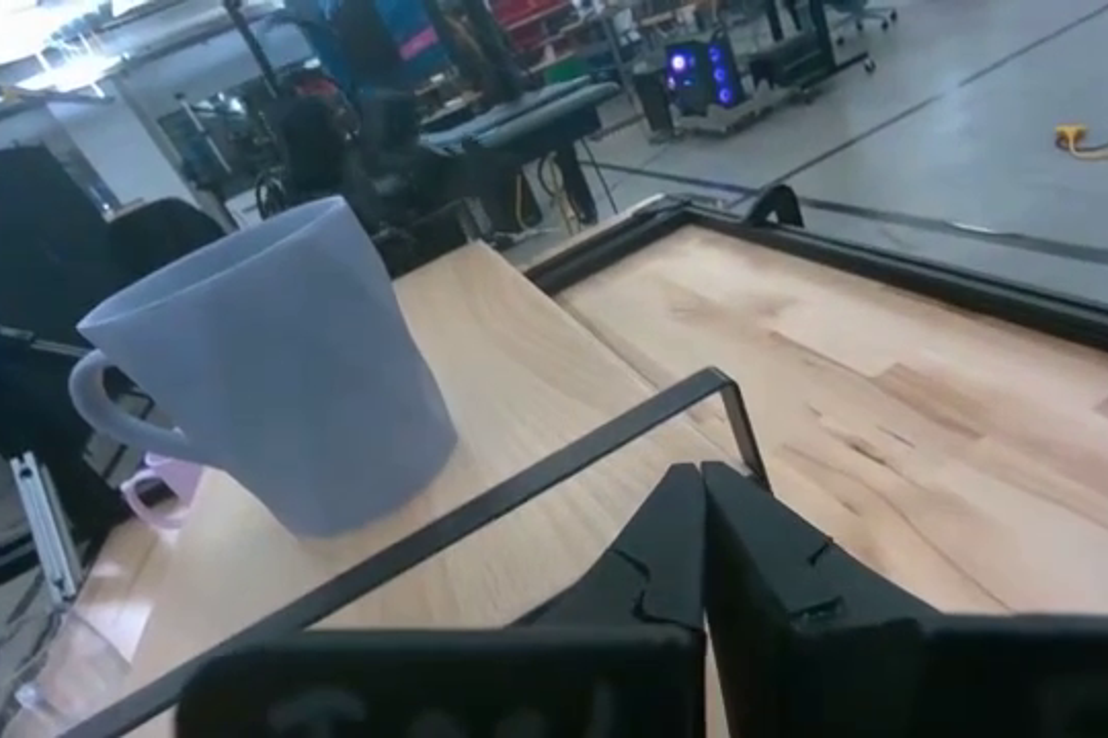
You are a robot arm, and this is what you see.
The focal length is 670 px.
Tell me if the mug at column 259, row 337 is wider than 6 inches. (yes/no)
No.
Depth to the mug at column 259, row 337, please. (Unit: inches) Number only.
7
